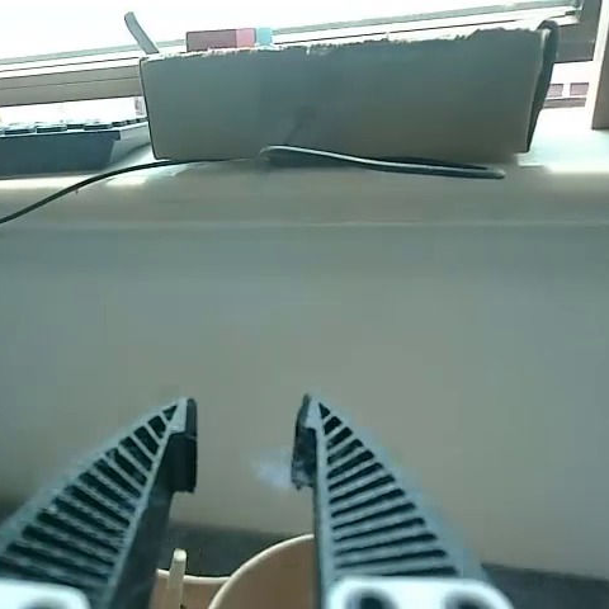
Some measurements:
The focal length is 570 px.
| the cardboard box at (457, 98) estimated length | 17.4 cm |
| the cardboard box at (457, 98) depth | 23.5 cm |
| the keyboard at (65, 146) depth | 31.0 cm |
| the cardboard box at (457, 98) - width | 4.7 cm |
